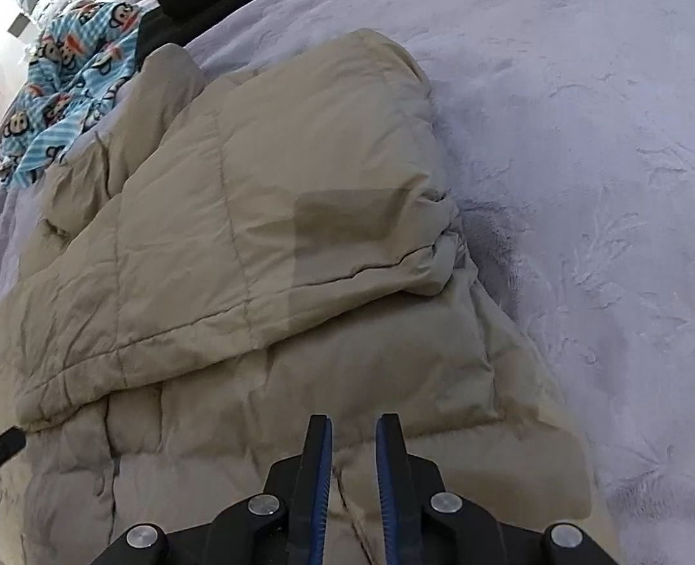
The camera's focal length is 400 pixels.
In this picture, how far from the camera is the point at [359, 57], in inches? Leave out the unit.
7.7
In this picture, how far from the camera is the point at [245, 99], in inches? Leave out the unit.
8.6
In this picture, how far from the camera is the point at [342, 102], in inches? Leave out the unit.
7.2
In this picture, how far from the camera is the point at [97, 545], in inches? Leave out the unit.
7.0
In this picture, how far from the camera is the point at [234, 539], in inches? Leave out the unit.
2.4
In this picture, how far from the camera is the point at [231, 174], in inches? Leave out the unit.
7.7
